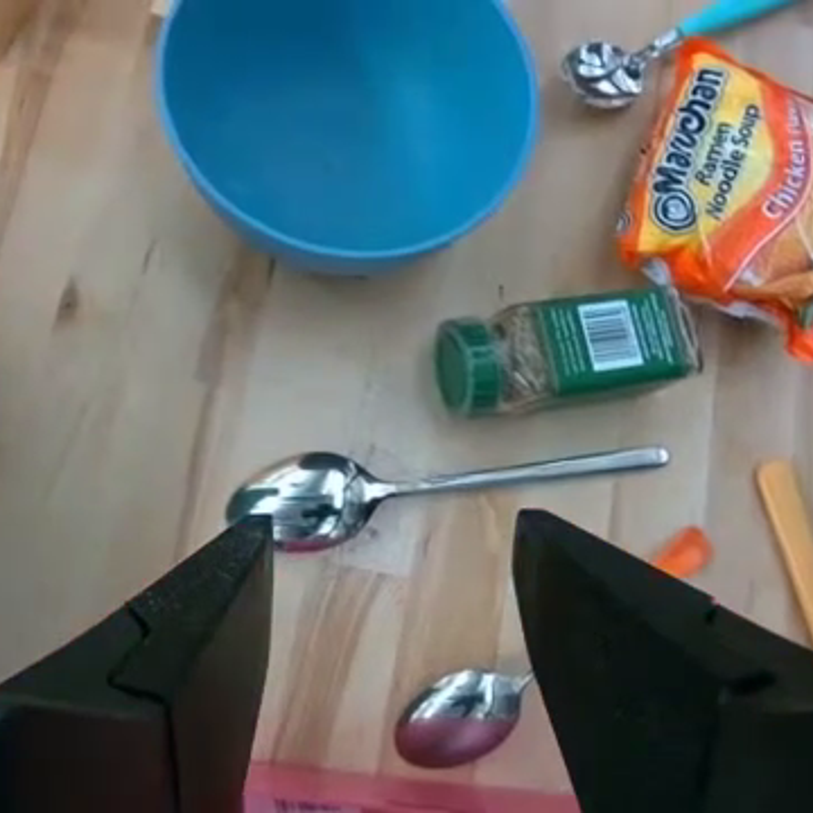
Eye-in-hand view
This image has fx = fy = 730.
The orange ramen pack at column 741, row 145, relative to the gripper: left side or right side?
right
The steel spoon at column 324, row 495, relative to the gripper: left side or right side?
left
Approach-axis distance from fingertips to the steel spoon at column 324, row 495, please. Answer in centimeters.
about 18.5 centimeters
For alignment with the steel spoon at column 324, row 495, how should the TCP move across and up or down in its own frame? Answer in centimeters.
1.3 centimeters to the left / 8.4 centimeters down
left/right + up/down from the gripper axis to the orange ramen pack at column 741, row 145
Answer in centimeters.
18.4 centimeters to the right / 5.7 centimeters up
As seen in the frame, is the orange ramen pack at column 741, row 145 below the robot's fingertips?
no
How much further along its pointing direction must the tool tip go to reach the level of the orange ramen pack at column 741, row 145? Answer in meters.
about 0.269 meters
